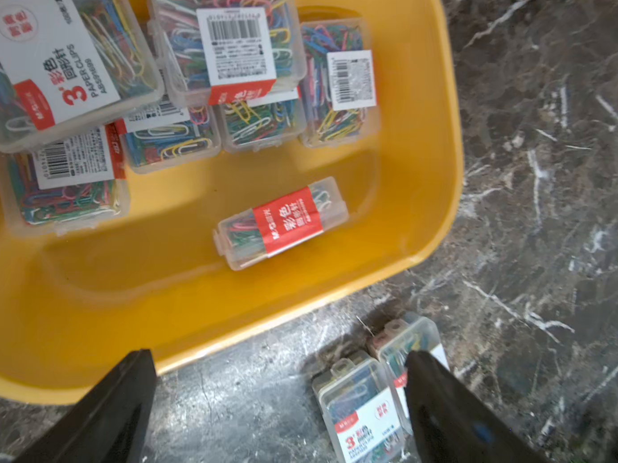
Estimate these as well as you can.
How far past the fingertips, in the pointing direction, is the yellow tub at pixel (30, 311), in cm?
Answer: 3.7 centimetres in the pointing direction.
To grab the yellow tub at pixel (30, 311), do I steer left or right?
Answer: I'd say left.
